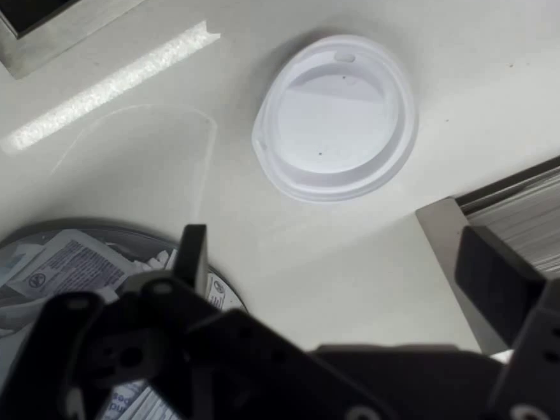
> how wide would u say the round white plastic cup lid is
No need to be exact. Use a full sentence.
The physical width of the round white plastic cup lid comes out to 9 cm.
